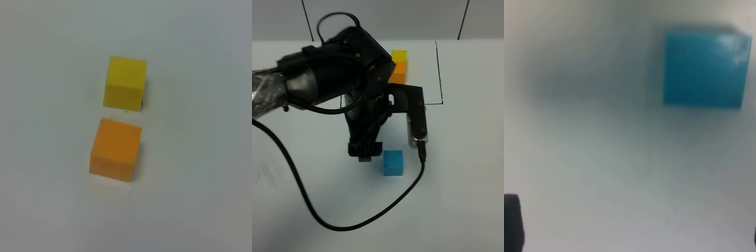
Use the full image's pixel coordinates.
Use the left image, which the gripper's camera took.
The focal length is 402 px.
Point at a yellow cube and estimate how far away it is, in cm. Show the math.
Pixel: (125, 80)
Endpoints: (121, 108), (129, 58)
Span in pixels = √((129 - 121)² + (108 - 58)²) = 51 px
Actual span ≈ 5.5 cm
Depth = focal length × actual span / span in pixels = 402 × 5.5 / 51 = 43.4 cm
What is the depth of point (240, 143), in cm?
42.5
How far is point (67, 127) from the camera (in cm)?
41.5
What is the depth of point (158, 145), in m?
0.413
